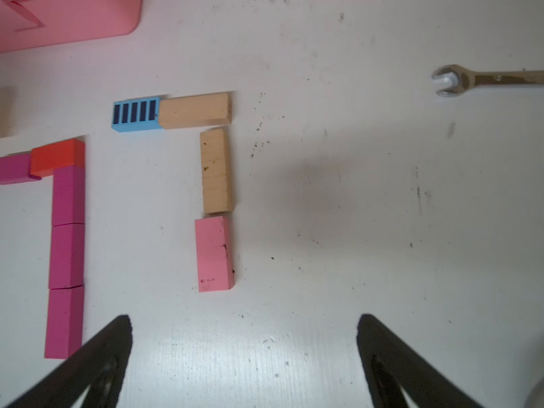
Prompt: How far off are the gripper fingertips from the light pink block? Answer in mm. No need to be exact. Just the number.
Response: 114

